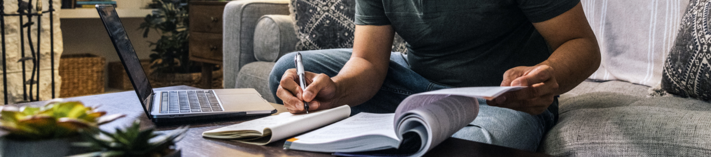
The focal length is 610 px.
Answer this for the image: the pen at x=300, y=77 closer to the camera than the wicker basket at x=81, y=74?
1: No
2: Yes
=> 2: Yes
Next: the spot at pixel x=463, y=77 or the spot at pixel x=580, y=57, which is closer to the camera?
1: the spot at pixel x=580, y=57
2: the spot at pixel x=463, y=77
=> 1: the spot at pixel x=580, y=57
Which is at a greater distance from the camera, the laptop keyboard or the spot at pixel x=452, y=7?
1: the spot at pixel x=452, y=7
2: the laptop keyboard
=> 1: the spot at pixel x=452, y=7
depth of the spot at pixel x=451, y=48
1: 1.6 m
2: 0.8 m
3: 0.4 m
=> 1: 1.6 m
What's the distance between the laptop keyboard at x=189, y=101 and the pen at x=300, y=77? No need to be exact.
=> 0.2 m.
